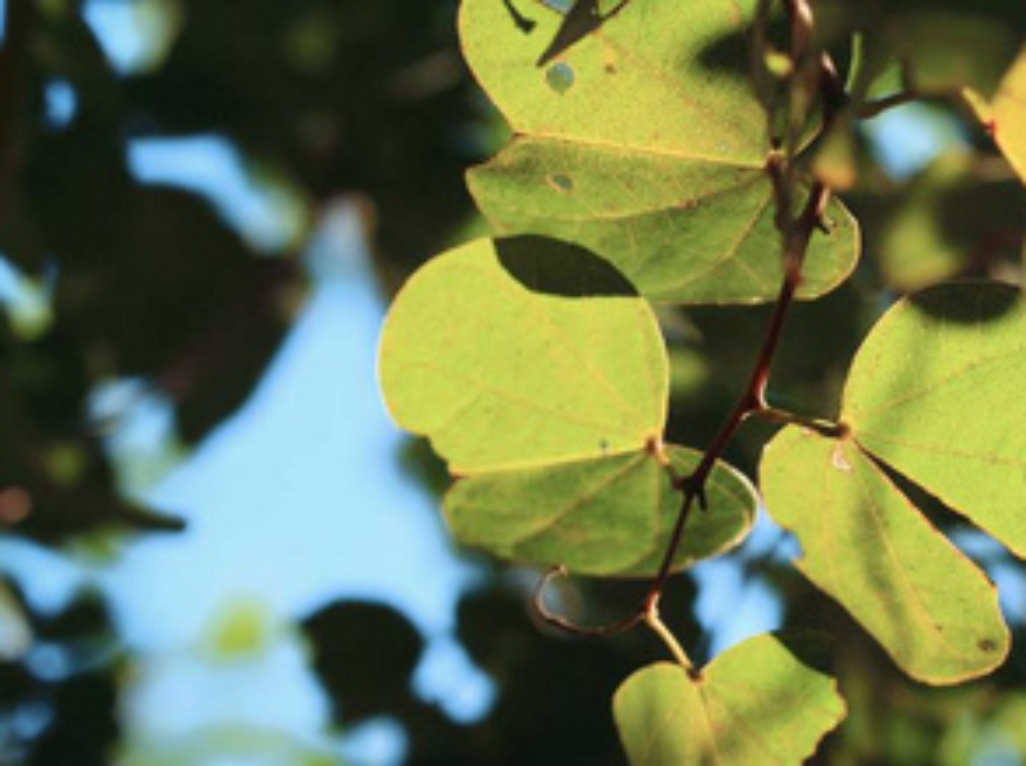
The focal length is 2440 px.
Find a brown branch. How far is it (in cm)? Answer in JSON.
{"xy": [747, 393], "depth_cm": 32.6}
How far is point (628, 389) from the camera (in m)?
0.329
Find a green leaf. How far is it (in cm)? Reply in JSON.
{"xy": [660, 218], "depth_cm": 32.1}
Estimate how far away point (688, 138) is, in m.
0.315
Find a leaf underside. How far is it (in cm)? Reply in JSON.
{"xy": [548, 414], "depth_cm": 33.0}
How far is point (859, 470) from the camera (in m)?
0.331
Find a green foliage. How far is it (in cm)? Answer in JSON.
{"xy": [723, 739], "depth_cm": 34.1}
